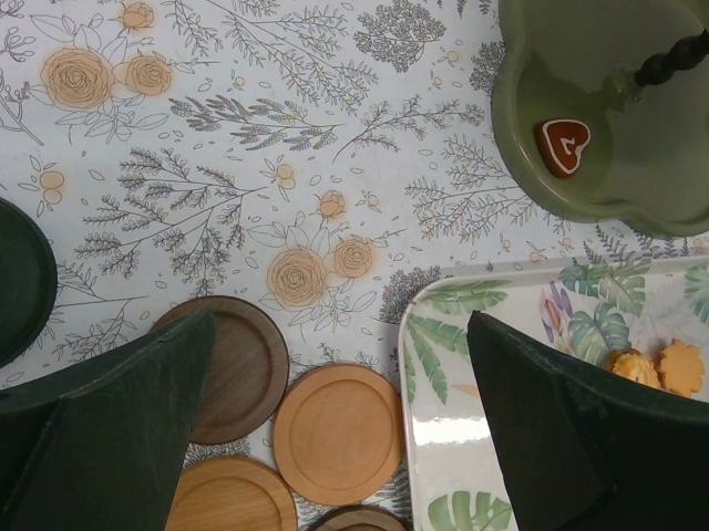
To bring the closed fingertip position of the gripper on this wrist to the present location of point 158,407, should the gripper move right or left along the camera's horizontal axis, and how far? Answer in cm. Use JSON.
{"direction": "left", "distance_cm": 4.5}

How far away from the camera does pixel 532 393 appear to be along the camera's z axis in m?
0.10

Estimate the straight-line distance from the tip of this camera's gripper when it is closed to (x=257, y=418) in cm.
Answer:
14.8

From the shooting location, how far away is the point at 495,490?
11.95 inches

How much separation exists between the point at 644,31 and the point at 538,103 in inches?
5.59

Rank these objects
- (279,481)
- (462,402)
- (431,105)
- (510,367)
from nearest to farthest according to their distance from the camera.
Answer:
(510,367)
(279,481)
(462,402)
(431,105)

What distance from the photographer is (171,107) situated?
0.28 m

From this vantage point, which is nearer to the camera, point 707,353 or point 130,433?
point 130,433

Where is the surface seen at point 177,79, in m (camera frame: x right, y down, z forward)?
(-0.109, -0.123, 0.279)

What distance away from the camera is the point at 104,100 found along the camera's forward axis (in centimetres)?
26.7

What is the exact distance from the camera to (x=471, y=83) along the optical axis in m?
0.34

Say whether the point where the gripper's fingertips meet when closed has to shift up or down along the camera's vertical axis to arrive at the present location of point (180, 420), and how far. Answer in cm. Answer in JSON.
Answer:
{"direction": "down", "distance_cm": 2.4}

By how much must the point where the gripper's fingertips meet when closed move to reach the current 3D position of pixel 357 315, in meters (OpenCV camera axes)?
(0.009, 0.013, 0.146)

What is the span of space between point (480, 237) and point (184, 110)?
22.4 cm

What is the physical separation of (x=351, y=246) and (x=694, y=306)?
0.992 ft

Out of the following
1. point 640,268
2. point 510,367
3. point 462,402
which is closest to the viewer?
point 510,367

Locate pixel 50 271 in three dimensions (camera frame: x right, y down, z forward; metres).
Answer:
(-0.168, 0.001, 0.244)

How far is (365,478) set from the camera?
0.28 m

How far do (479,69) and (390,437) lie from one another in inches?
11.15

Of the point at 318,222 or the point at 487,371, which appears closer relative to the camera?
the point at 487,371

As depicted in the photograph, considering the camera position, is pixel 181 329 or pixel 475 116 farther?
pixel 475 116

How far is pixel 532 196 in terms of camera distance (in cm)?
33.8

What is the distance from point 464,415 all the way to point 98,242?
264mm

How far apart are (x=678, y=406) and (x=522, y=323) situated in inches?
10.32

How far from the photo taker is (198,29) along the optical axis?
28.5 centimetres

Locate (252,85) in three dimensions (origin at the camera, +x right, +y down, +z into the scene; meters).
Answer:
(-0.063, -0.124, 0.291)

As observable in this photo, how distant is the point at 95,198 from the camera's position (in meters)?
0.26
